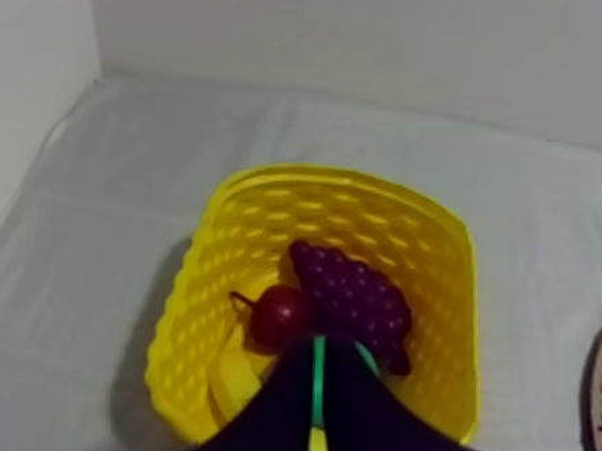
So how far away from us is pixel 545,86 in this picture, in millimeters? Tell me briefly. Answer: In camera coordinates, pixel 545,86 has a depth of 579mm.
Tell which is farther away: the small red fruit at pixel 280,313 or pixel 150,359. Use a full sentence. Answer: Of the small red fruit at pixel 280,313 and pixel 150,359, the one sitting further away is the small red fruit at pixel 280,313.
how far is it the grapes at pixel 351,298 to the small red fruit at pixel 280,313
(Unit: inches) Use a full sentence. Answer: From the grapes at pixel 351,298 to the small red fruit at pixel 280,313 it is 2.2in.
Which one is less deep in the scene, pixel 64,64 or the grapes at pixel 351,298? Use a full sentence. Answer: Between pixel 64,64 and the grapes at pixel 351,298, the one that comes first in depth is the grapes at pixel 351,298.
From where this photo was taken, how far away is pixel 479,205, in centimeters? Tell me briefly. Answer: Pixel 479,205 lies at roughly 53.5cm from the camera.
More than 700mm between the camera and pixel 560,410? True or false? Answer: False.
